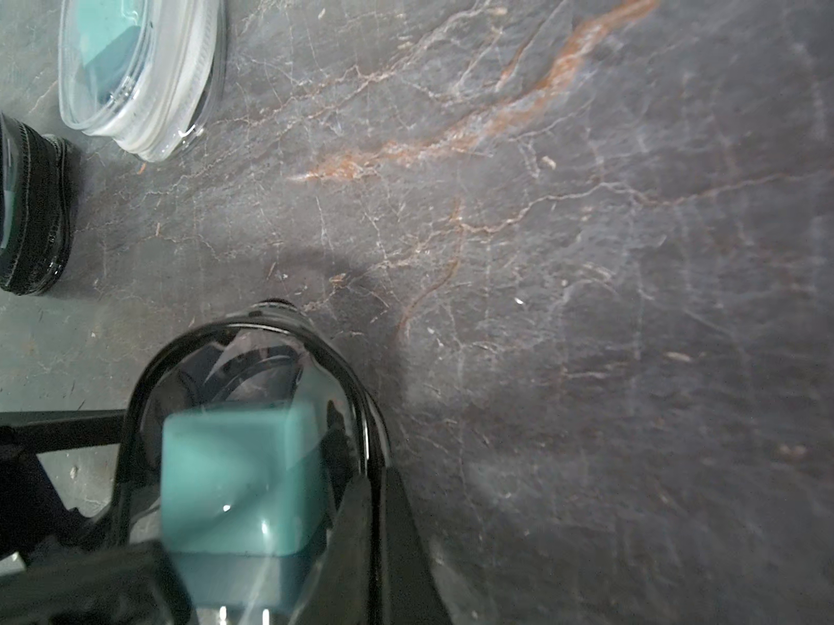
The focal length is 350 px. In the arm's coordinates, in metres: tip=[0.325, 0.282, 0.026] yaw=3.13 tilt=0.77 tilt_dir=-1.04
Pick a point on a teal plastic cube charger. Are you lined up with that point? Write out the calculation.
Teal plastic cube charger: pixel (245, 475)
Spot straight below the gripper: (394, 485)
Gap right in the image: about -0.025 m
Gap up in the image: about 0.009 m
Image right, in the arm's axes = (cos(yaw), sin(yaw)) = (cos(3.13), sin(3.13)) = (-1.000, 0.012)
Image up, in the arm's axes = (-sin(yaw), cos(yaw)) = (-0.012, -1.000)
Move = gap right * image right + gap up * image up = -0.025 * (-1.000, 0.012) + 0.009 * (-0.012, -1.000) = (0.025, -0.009) m
Target = tip + move = (0.325, 0.282) + (0.025, -0.009) = (0.350, 0.273) m
Length of the move = sqrt(0.025^2 + (-0.009)^2) = 0.027 m
Lined up (within 0.02 m)? 0.027 >= 0.02, so no
